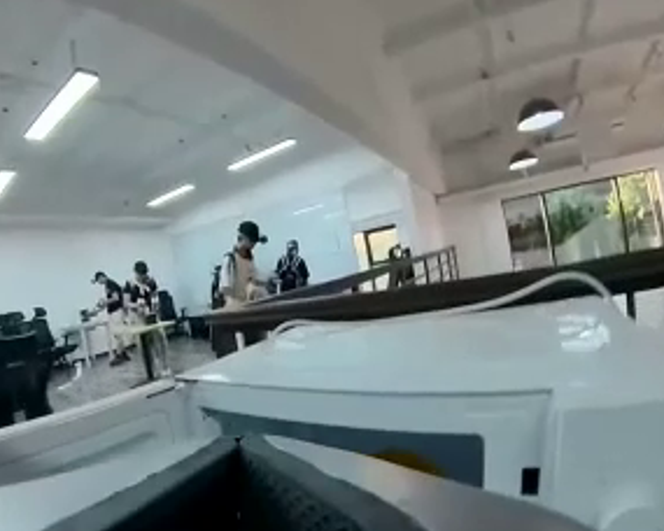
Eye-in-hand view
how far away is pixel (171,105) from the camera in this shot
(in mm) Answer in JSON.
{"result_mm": 4367}
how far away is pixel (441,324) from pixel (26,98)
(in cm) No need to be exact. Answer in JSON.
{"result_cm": 482}
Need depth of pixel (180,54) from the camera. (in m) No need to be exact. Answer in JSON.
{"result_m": 3.39}
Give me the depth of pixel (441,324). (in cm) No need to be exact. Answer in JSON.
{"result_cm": 46}
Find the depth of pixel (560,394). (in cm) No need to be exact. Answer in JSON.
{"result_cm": 22}
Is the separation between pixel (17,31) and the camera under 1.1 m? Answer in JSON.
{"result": false}
